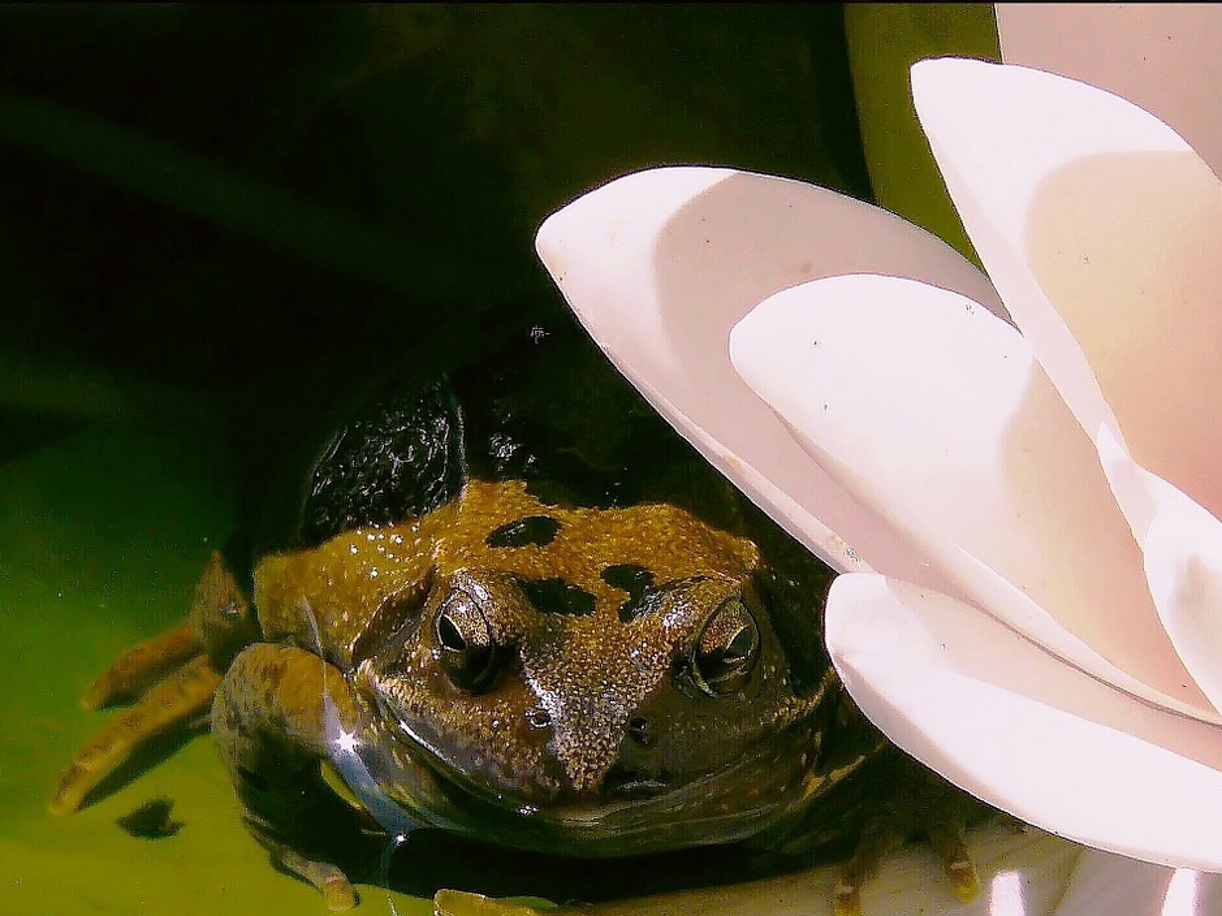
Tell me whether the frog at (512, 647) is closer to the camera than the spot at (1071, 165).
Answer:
No.
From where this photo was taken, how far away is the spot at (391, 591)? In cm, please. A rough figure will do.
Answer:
~10 cm.
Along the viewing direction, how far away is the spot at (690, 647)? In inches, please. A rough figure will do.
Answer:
~4 in.
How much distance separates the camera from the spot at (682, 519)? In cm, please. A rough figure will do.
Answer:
~10 cm.
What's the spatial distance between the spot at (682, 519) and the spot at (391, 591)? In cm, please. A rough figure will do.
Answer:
~2 cm.
